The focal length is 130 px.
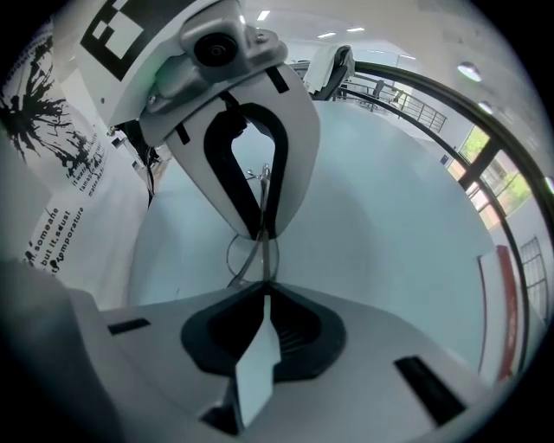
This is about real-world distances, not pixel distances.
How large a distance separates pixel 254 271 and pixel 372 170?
25.5cm

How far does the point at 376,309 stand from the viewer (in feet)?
0.307

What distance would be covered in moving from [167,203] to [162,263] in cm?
11.0

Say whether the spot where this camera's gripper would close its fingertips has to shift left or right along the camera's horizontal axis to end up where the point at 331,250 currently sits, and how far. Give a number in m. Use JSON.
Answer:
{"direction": "right", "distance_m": 0.073}

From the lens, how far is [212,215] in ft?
0.566

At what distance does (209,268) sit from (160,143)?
13.4cm

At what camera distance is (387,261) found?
0.387ft

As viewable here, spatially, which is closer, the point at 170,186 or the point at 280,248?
the point at 280,248

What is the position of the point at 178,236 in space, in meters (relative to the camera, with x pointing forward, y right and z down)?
(0.161, -0.131, 0.022)

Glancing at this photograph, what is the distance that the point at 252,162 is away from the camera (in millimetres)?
225

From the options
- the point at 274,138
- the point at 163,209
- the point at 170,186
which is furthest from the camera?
the point at 170,186

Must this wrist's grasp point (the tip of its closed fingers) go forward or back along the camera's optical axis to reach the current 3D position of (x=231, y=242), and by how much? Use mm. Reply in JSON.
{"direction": "forward", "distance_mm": 44}

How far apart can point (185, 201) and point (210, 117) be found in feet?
0.527

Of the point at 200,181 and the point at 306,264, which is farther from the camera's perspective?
the point at 306,264

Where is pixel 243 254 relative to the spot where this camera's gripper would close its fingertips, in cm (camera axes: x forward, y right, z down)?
(3.5, -2.4, -1.5)

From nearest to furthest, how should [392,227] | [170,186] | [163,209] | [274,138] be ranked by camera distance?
[274,138], [392,227], [163,209], [170,186]

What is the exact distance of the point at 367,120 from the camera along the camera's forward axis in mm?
338

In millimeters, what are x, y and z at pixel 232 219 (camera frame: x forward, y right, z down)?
(109, -34, -1)

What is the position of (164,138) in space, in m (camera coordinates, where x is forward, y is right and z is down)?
(0.079, -0.088, -0.068)

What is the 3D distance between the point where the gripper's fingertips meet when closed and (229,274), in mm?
46

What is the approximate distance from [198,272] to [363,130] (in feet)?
1.655

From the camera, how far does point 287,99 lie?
6.9cm

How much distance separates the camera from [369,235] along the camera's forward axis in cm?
13.7

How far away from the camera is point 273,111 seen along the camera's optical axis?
0.073 m

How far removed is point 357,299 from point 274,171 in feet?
0.469

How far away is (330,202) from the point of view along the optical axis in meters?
0.166

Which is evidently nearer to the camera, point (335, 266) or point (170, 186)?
point (335, 266)
